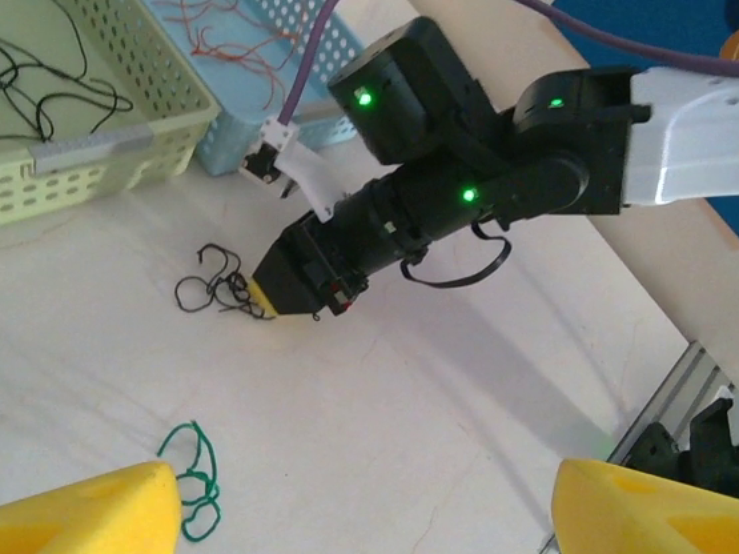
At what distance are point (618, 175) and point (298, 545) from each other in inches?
11.84

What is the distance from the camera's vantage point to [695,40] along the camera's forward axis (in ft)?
2.11

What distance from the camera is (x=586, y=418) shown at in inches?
21.54

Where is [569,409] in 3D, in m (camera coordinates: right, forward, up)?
(0.207, 0.542, -0.138)

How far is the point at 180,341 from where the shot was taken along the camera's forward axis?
379 millimetres

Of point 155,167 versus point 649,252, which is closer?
point 155,167

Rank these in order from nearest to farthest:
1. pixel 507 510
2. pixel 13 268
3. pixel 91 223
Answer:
1. pixel 13 268
2. pixel 91 223
3. pixel 507 510

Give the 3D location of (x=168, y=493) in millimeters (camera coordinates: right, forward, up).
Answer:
(-35, 89, -38)

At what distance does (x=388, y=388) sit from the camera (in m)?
0.45

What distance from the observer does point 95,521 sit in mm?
68

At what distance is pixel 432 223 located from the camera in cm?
33.1

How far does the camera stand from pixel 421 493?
0.41 m

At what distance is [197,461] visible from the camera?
0.34m

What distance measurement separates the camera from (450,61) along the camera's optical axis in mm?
295

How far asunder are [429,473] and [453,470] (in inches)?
0.97

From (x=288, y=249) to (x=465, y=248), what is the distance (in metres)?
0.28

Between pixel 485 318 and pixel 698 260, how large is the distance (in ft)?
1.20

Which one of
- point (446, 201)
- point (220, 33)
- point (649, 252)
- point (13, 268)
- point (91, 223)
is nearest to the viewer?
point (446, 201)

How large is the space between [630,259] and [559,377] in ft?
1.00

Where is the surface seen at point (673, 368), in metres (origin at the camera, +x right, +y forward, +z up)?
(0.392, 0.678, -0.118)

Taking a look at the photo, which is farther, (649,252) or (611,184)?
(649,252)

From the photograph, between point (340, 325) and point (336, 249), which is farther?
point (340, 325)

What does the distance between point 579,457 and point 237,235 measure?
1.286 ft
